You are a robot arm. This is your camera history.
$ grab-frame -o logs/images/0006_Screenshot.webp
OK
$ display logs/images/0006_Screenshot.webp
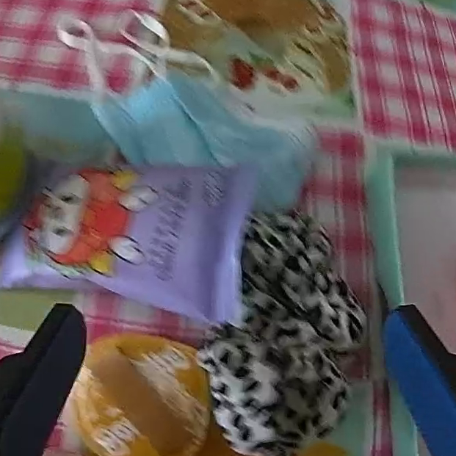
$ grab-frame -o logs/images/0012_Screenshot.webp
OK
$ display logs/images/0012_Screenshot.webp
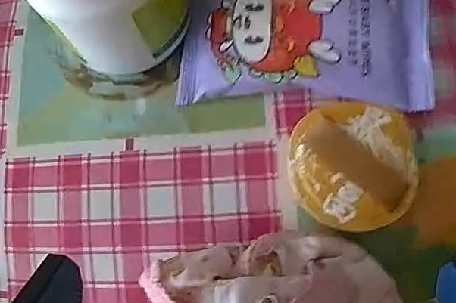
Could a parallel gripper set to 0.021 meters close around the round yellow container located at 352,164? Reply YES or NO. NO
